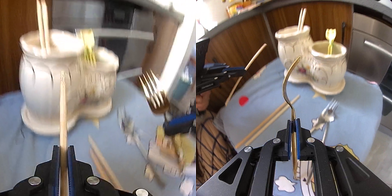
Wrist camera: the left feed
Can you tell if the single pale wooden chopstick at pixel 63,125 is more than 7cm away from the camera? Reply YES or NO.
YES

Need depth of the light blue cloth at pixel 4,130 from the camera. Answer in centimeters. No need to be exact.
22cm

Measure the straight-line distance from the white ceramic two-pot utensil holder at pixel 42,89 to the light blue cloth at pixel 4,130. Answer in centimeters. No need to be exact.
12cm

